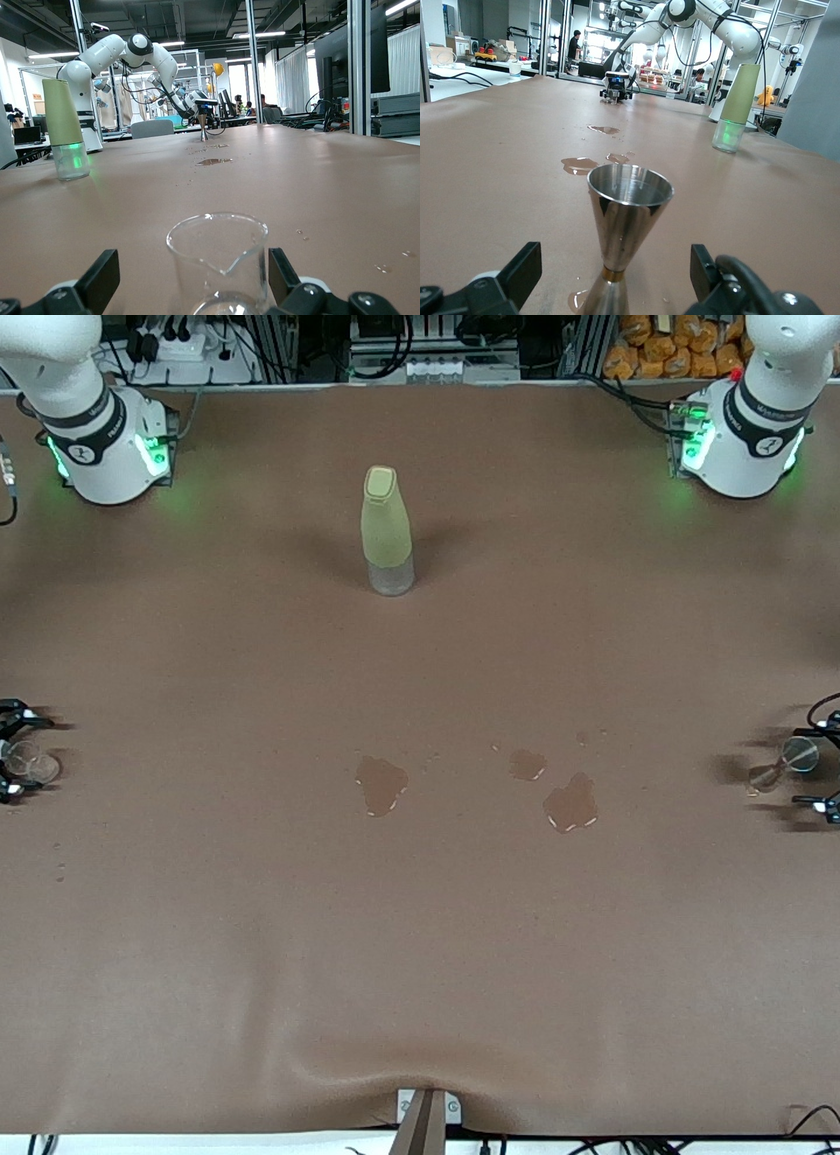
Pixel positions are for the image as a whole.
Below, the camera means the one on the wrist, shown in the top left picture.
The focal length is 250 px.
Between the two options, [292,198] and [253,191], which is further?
[253,191]

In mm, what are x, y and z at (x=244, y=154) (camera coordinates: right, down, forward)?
(89, -11, 689)

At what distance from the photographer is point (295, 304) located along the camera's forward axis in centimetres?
9.3

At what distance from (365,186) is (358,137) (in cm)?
40.6

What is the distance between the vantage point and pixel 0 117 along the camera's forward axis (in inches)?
67.36

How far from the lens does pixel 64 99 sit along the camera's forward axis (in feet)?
1.896

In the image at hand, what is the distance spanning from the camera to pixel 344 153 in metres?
0.544

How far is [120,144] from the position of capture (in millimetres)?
1492

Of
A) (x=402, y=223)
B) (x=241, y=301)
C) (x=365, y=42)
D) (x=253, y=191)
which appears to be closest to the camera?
(x=241, y=301)

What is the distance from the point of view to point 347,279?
0.170 metres

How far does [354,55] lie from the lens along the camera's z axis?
0.667 m

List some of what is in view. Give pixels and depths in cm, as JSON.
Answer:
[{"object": "pouring lip", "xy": [218, 257], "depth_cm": 21.2}]

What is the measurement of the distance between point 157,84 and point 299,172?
0.995 metres

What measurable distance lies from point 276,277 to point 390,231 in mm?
152

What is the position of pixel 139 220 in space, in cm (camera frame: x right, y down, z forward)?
(-8.8, 7.7, 31.2)

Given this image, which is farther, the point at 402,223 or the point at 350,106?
the point at 350,106

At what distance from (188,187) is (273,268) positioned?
30.4cm

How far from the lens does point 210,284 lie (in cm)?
17.7
